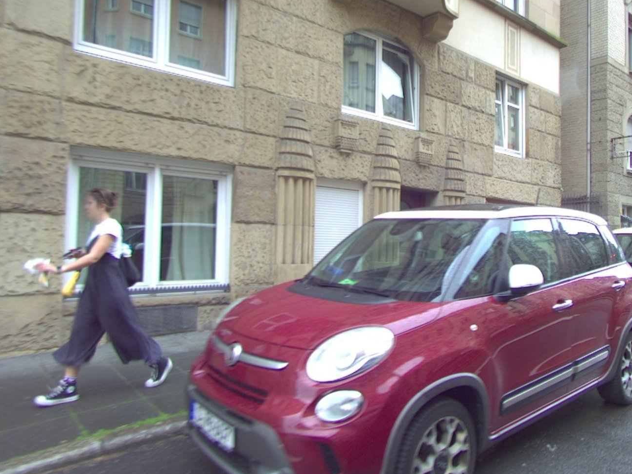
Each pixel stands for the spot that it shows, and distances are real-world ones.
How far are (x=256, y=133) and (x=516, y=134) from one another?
7607 mm

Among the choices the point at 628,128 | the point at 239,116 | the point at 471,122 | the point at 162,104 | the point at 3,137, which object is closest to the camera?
the point at 3,137

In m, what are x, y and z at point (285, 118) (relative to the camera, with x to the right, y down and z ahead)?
(-0.44, -1.70, 7.24)

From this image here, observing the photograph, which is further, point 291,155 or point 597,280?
point 291,155

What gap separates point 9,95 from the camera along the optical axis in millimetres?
5331

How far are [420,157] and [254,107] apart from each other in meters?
3.46

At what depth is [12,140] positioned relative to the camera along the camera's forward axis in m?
5.39

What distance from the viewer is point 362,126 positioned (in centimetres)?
815

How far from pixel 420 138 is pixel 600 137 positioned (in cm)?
869

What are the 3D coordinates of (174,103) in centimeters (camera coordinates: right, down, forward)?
(-178, -164, 632)

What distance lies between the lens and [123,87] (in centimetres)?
598

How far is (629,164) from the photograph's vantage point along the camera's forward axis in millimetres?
15078

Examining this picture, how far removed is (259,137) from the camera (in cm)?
700

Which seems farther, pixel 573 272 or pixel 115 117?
pixel 115 117

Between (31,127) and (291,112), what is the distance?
3287mm

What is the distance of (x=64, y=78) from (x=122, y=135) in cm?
81

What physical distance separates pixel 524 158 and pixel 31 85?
9.74 metres

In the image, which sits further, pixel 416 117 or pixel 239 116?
pixel 416 117

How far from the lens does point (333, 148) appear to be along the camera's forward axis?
307 inches

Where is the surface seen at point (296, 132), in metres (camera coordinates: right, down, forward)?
(-0.28, -1.50, 7.24)

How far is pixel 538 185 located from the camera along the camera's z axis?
11442 millimetres

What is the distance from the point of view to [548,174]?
11.7 metres

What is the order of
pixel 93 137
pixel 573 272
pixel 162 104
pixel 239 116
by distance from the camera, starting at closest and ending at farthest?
1. pixel 573 272
2. pixel 93 137
3. pixel 162 104
4. pixel 239 116
